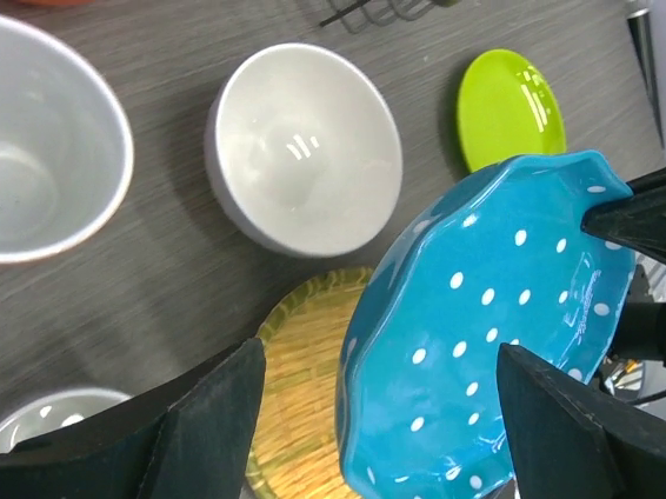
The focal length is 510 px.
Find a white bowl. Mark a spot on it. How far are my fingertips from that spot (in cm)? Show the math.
Where the fingertips would meet: at (376, 346), depth ≈ 14.9 cm
White bowl: at (301, 140), depth ≈ 33.1 cm
Forward = object depth - fingertip depth = 33.1 - 14.9 = 18.2 cm
Right of the fingertips ≈ -5.2 cm
Down from the fingertips ≈ -11.2 cm
Distance = √(forward² + right² + down²) = √(18.2² + (-5.2)² + (-11.2)²) = 22.0 cm
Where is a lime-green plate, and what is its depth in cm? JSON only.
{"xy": [510, 124], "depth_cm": 47.9}
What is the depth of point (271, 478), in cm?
30.6
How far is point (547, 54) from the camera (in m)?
0.531
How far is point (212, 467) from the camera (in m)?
0.105
